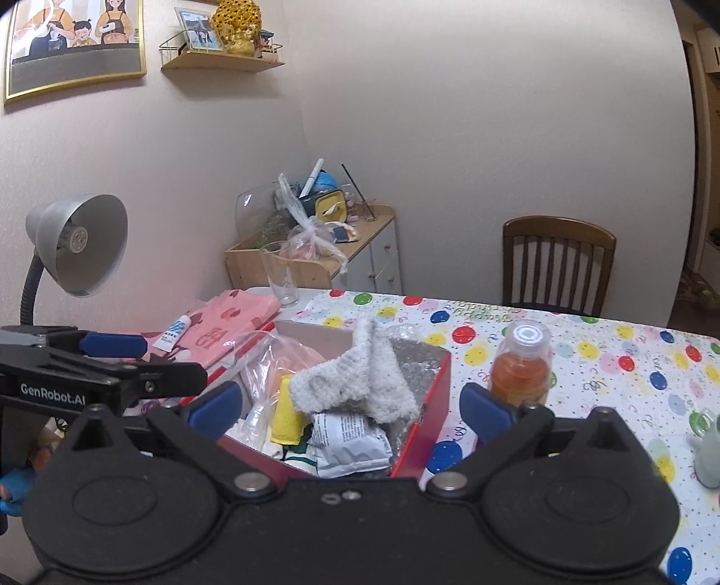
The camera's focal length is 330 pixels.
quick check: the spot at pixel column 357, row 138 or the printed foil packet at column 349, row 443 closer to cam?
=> printed foil packet at column 349, row 443
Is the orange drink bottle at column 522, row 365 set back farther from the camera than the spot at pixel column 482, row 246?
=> No.
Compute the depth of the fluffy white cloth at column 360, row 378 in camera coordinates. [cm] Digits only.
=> 31.1
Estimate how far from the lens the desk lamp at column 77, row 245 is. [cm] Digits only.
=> 31.7
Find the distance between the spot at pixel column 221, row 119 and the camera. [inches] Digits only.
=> 33.8
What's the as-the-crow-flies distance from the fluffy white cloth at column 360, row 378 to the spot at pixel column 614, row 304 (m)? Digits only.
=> 1.338
